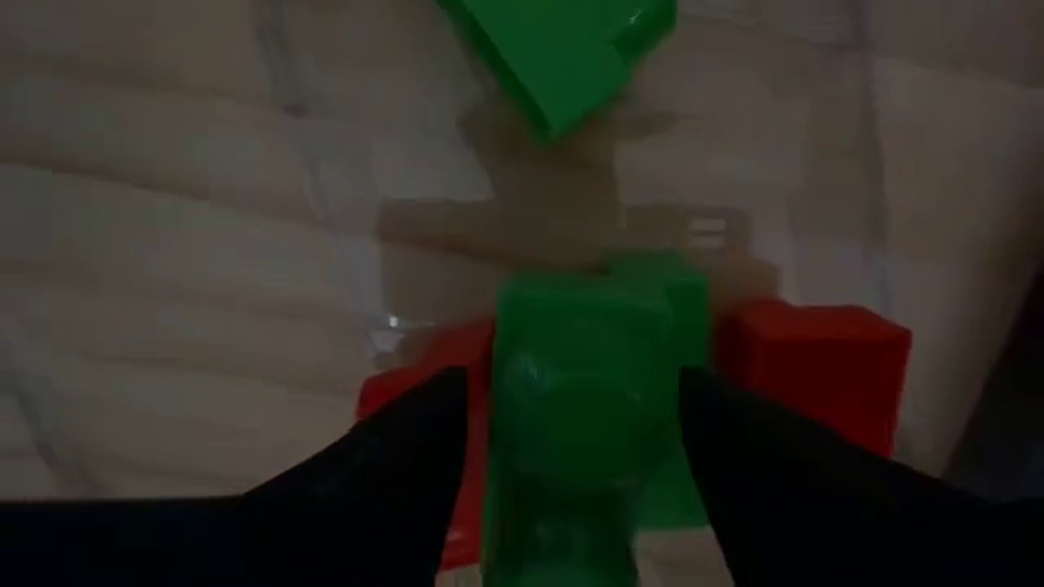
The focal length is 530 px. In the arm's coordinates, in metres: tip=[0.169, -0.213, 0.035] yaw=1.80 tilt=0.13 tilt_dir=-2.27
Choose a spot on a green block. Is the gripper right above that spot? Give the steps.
Green block: at (596, 375)
Spot straight below the gripper: (578, 385)
Offset right in the picture ≈ 0.003 m
Offset up in the picture ≈ 0.004 m
Picture right, in the arm's axes = (cos(yaw), sin(yaw)) = (cos(1.80), sin(1.80)) = (-0.227, 0.974)
Picture up, in the arm's axes = (-sin(yaw), cos(yaw)) = (-0.974, -0.227)
Move = offset right × picture right + offset up × picture up = 0.003 × (-0.227, 0.974) + 0.004 × (-0.974, -0.227) = (-0.005, 0.002) m
Target = tip + move = (0.169, -0.213) + (-0.005, 0.002) = (0.164, -0.211) m
Length of the move = √((-0.005)² + 0.002²) = 0.005 m
Lined up (within 0.02 m)? 0.005 < 0.02, so yes
